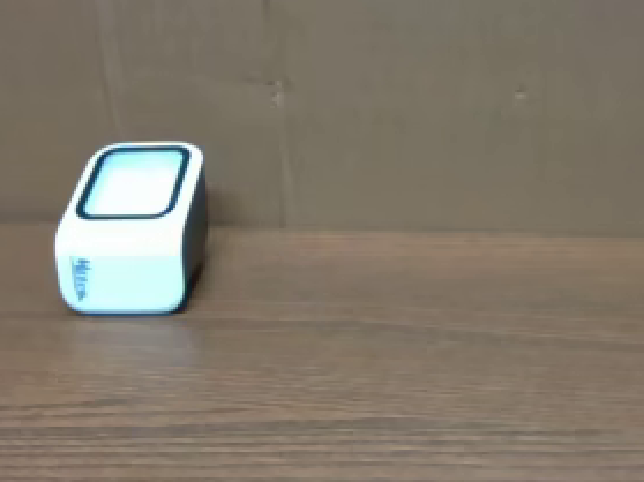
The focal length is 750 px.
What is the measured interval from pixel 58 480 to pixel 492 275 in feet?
1.067

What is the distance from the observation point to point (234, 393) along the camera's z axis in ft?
1.432

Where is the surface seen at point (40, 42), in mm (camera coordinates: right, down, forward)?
(-237, -167, 642)

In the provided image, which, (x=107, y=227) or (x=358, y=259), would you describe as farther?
(x=358, y=259)

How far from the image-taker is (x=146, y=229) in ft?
1.677

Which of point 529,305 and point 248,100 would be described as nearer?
point 529,305

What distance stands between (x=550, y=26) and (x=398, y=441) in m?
0.339

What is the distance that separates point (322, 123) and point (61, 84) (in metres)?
0.230

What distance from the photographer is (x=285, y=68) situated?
23.89 inches

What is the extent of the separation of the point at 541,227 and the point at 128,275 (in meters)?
0.332

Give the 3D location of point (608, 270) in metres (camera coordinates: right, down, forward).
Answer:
(0.212, 0.022, 0.546)

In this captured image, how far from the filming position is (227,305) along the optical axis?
532mm

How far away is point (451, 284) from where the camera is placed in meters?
0.541

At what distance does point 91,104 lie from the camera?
65.6 cm

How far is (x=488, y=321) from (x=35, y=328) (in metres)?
0.308

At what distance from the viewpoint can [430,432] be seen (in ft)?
1.286

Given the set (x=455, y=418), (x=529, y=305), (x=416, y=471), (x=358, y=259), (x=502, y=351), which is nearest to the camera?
(x=416, y=471)

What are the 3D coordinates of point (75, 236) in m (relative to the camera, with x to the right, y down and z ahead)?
(-0.167, -0.003, 0.514)

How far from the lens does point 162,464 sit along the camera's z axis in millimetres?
383

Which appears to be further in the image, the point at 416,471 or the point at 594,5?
the point at 594,5

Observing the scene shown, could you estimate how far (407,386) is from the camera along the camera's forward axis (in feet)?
1.412

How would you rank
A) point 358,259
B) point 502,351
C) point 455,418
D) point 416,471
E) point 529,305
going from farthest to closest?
point 358,259 > point 529,305 > point 502,351 > point 455,418 > point 416,471

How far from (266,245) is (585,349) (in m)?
0.277
